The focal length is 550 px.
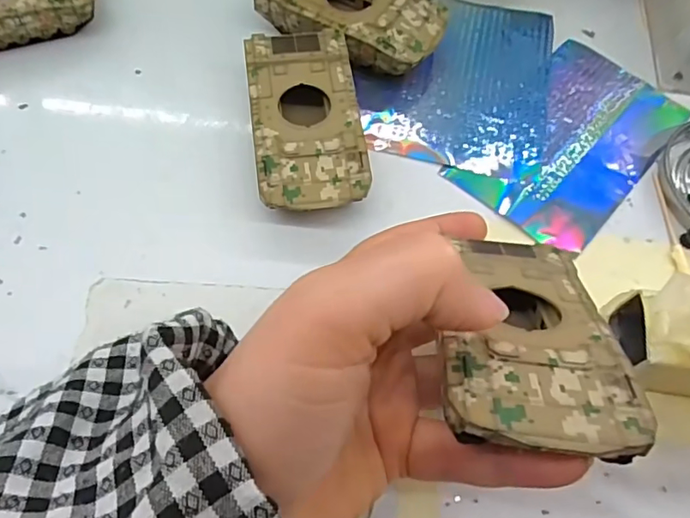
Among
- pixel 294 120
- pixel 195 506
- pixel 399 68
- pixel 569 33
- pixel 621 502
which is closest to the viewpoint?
pixel 195 506

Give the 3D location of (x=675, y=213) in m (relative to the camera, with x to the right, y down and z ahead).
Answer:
(0.156, -0.021, 0.267)

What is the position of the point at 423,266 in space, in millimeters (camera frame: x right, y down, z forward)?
(18, 2, 128)

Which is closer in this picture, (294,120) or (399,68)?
(294,120)

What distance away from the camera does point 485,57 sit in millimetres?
310

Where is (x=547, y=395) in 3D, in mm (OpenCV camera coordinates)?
(50, 34, 141)

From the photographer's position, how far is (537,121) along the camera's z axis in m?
0.289

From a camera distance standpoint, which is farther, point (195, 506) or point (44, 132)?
point (44, 132)

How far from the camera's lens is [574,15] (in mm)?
331

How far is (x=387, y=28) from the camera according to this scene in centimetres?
28.2

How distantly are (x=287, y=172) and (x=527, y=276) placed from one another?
109 millimetres

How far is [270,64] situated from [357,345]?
0.185m

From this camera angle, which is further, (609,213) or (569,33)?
(569,33)

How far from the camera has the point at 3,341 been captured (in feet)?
0.728

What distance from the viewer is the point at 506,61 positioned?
30.9 cm

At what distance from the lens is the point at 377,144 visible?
0.910 ft

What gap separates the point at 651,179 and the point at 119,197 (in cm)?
25.7

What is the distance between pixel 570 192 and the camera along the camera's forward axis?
0.878ft

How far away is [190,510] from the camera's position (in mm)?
109

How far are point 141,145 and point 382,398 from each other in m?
0.174

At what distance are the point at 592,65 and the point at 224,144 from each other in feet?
0.675

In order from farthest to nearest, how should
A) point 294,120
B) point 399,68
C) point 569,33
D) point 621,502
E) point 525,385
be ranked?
point 569,33 → point 399,68 → point 294,120 → point 621,502 → point 525,385

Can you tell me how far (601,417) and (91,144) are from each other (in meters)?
0.245
